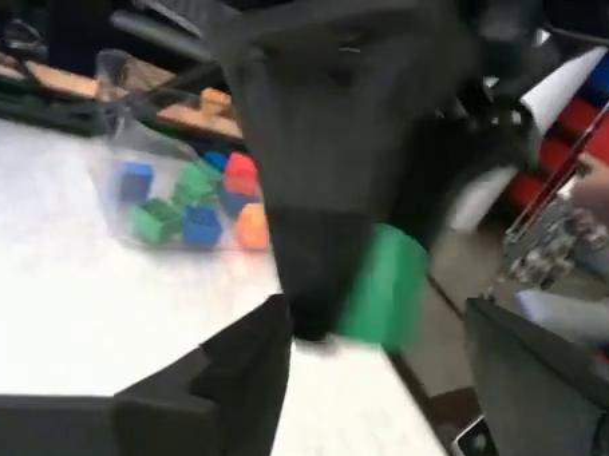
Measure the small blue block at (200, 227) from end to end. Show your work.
Actual size ≈ 3.2 cm
Edges: (184, 227), (221, 227)
Apparent size = 221 - 184 = 37 px
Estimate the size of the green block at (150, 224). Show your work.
Actual size ≈ 3.9 cm
Edges: (135, 233), (176, 210)
Apparent size = sqrt((176 - 135)^2 + (233 - 210)^2) = 47 px
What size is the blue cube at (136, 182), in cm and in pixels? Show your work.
Actual size ≈ 2.9 cm
Edges: (116, 181), (152, 184)
Apparent size = sqrt((152 - 116)^2 + (184 - 181)^2) = 36 px
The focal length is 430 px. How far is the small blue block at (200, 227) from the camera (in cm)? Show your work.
Depth = focal length * actual size / apparent size = 430 * 3.2 / 37 = 37.2 cm
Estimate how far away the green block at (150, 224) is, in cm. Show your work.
Depth = focal length * actual size / apparent size = 430 * 3.9 / 47 = 35.7 cm
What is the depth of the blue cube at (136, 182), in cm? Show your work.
Depth = focal length * actual size / apparent size = 430 * 2.9 / 36 = 34.6 cm
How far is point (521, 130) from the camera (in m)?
0.138
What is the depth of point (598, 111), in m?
2.483
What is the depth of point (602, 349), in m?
0.901
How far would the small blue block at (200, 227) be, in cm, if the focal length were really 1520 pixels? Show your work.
Depth = focal length * actual size / apparent size = 1520 * 3.2 / 37 = 131.5 cm
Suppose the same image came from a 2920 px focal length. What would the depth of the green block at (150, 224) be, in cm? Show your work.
Depth = focal length * actual size / apparent size = 2920 * 3.9 / 47 = 242.3 cm
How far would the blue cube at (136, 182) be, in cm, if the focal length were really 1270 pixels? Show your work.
Depth = focal length * actual size / apparent size = 1270 * 2.9 / 36 = 102.3 cm
